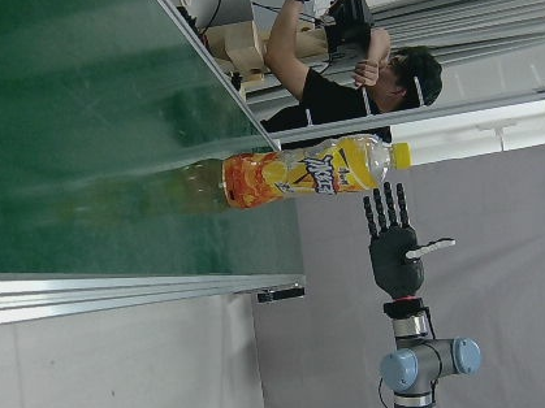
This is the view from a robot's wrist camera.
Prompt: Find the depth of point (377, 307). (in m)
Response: 1.63

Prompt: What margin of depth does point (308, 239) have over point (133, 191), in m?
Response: 1.26

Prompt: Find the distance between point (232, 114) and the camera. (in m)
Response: 0.83

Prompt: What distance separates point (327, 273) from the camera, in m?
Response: 1.67

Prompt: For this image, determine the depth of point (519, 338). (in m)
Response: 1.59

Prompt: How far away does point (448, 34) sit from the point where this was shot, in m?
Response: 2.90

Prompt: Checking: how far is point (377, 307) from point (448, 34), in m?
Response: 1.75

